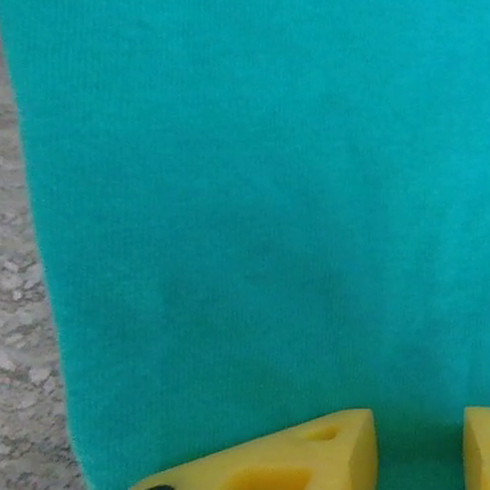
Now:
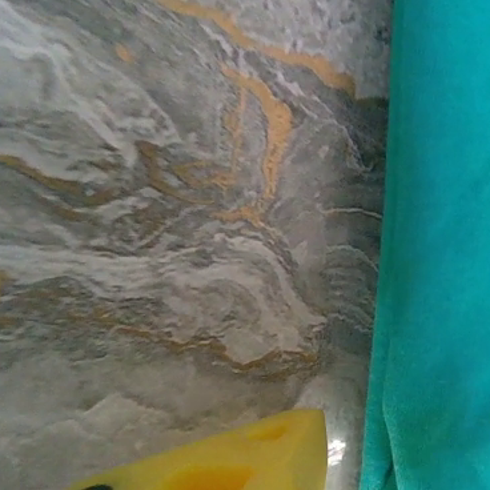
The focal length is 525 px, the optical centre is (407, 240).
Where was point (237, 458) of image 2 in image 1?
on the gripper
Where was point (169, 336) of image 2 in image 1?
out of view
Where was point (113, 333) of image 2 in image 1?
out of view
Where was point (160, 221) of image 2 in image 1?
out of view
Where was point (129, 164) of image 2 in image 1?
out of view
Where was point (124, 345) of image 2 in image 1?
out of view
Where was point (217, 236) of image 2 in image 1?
out of view
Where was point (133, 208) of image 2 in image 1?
out of view
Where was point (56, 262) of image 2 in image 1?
out of view
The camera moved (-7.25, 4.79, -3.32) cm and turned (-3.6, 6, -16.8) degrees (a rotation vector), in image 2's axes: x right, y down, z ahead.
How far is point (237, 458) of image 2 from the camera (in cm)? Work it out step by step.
In image 1: it moves with the camera, so can't triangulate
Depth by eye: about 7.1 cm
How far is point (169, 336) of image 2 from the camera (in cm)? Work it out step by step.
In image 1: out of view, so can't triangulate
Depth by eye: about 8.7 cm
